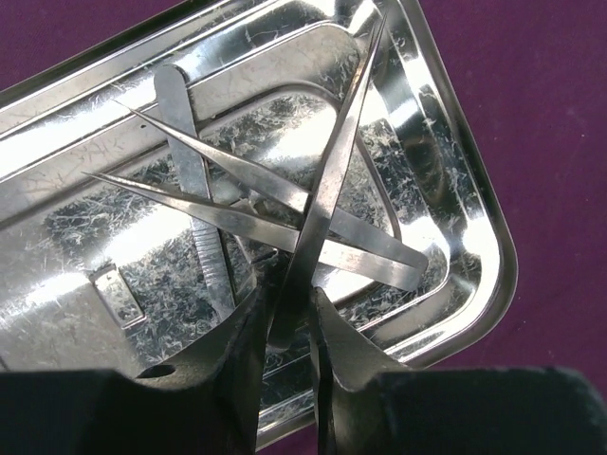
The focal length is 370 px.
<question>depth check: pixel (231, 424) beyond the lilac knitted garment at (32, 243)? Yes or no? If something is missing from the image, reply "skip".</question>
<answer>skip</answer>
